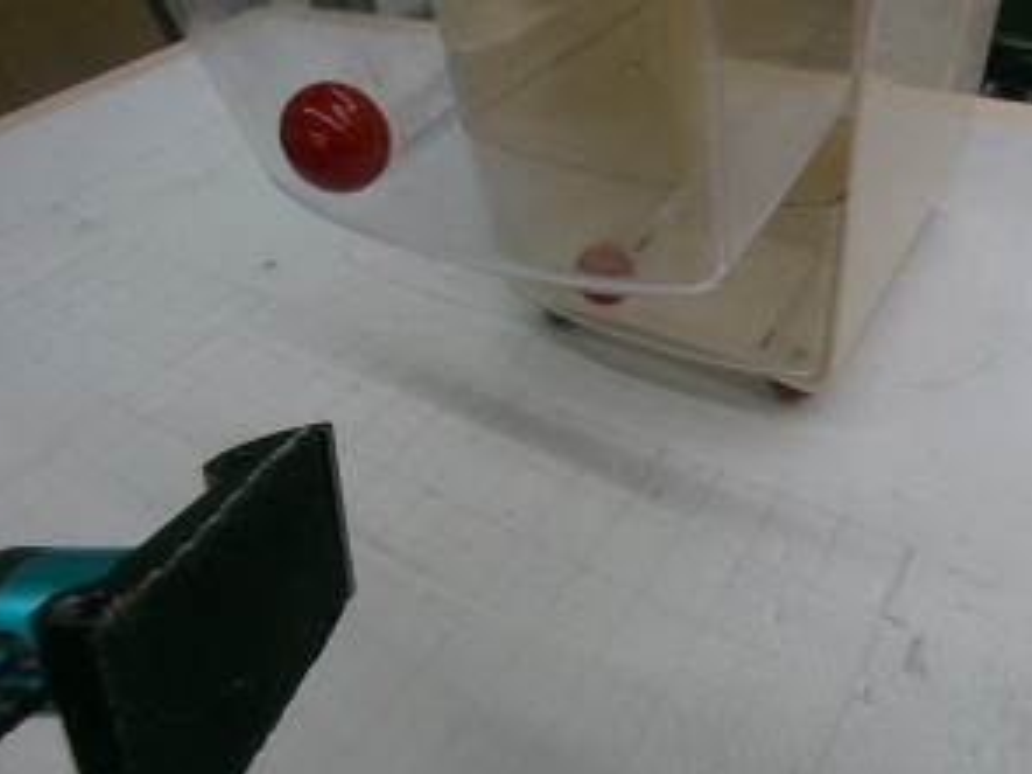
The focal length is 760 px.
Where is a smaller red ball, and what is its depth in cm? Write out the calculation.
Location: (334, 127)
Edges: (281, 136), (390, 136)
Size in the image = 390 - 281 = 109 px
True size ≈ 1.7 cm
Depth = focal length · true size / size in the image = 760 · 1.7 / 109 = 11.9 cm
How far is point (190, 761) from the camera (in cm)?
6.3
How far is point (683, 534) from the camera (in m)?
0.216
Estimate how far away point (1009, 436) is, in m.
0.230
